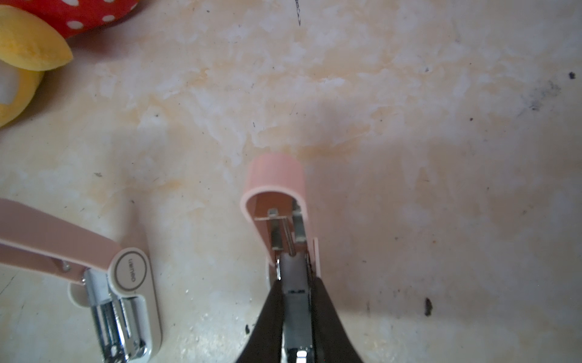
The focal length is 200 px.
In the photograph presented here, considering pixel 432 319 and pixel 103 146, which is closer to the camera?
pixel 432 319

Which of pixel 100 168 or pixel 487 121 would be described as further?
pixel 100 168

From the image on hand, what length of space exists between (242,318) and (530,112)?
0.21 m

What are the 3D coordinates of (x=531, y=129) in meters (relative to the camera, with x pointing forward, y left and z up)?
(0.119, -0.138, 0.026)

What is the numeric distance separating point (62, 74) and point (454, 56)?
0.928ft

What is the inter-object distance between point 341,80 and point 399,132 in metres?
0.05

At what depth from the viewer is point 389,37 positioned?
13.4cm

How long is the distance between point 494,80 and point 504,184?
0.06 m

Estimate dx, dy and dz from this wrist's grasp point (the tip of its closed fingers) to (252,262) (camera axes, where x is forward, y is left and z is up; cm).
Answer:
(3.3, 2.6, 0.0)

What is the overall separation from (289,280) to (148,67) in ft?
0.56

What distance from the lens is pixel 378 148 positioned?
0.13m

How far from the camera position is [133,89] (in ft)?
0.49

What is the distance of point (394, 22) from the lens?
5.31 inches

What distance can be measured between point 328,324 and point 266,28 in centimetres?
16.7

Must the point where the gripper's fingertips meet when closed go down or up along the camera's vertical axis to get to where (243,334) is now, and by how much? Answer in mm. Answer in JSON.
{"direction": "down", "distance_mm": 39}

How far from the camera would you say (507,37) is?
0.13 metres

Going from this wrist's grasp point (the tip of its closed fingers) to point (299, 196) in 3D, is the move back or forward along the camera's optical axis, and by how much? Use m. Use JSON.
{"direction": "back", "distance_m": 0.030}

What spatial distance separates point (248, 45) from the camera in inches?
5.69

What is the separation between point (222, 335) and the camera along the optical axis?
4.90 inches

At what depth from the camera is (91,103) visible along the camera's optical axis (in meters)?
0.15

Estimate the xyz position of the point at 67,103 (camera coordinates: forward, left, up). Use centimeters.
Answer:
(15.5, 17.4, 5.3)

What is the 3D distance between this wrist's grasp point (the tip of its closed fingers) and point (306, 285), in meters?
0.007

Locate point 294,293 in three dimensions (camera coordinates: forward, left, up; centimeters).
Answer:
(9.6, 0.0, -5.1)

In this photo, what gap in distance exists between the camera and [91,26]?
13.9cm
